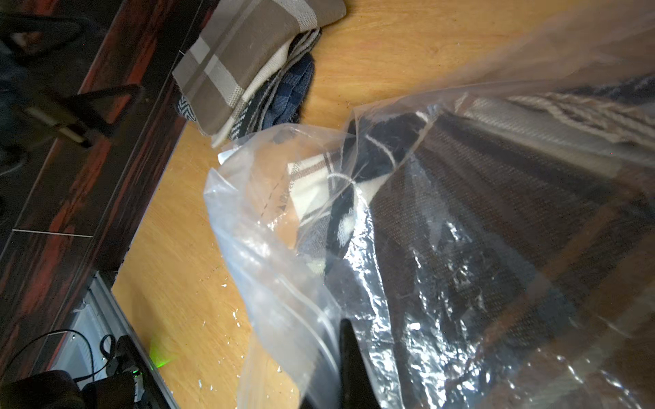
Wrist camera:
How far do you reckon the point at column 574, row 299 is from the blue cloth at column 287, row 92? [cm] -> 37.1 centimetres
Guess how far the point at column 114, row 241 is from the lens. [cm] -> 56.1 centimetres
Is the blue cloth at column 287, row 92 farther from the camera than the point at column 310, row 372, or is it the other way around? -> the blue cloth at column 287, row 92
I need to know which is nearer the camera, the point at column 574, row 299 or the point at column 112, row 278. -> the point at column 574, row 299
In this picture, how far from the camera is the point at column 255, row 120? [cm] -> 35.2 centimetres
